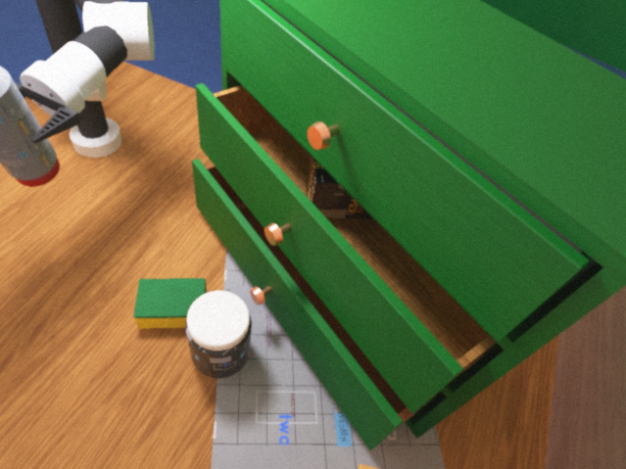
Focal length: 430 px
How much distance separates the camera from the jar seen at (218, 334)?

21.0 inches

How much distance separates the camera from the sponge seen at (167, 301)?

24.7 inches

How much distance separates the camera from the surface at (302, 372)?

24.8 inches

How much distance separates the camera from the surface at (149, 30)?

22.5 inches

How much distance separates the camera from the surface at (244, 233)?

24.4 inches

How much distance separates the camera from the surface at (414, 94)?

14.5 inches

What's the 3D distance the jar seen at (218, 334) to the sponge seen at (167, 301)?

5.5 inches

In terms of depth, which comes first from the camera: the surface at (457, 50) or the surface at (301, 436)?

the surface at (457, 50)

